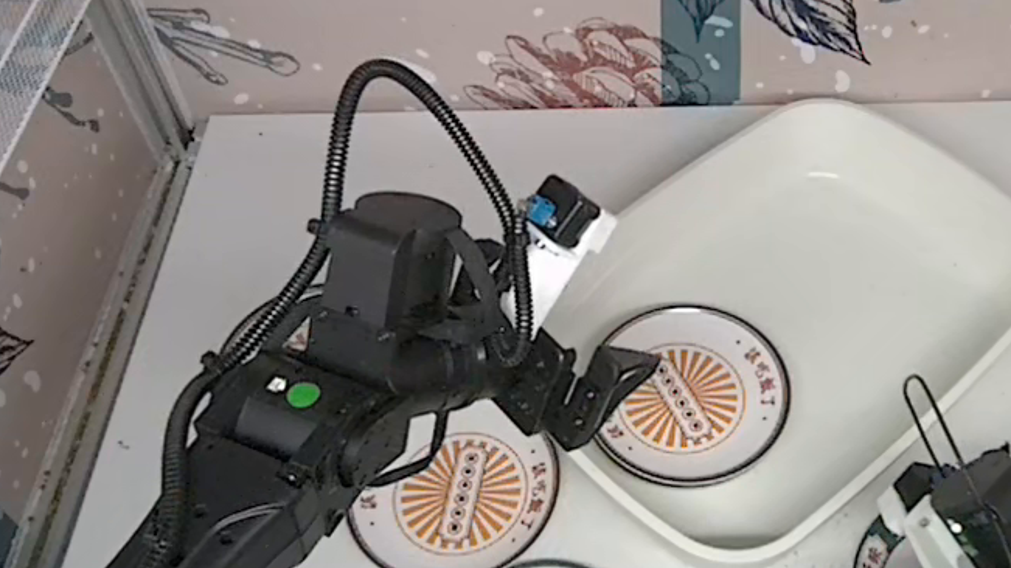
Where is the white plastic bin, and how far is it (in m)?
(889, 275), 1.069 m
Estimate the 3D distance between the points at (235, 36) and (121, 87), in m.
0.13
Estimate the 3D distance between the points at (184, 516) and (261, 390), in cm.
7.3
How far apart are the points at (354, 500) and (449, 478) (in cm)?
40.8
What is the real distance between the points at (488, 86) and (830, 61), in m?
0.38
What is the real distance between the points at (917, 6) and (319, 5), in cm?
62.1
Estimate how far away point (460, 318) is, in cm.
65.3
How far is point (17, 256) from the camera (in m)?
1.00
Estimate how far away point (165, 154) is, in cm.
127.2
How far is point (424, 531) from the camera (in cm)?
93.4
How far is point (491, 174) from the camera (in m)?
0.64
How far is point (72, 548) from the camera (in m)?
0.94
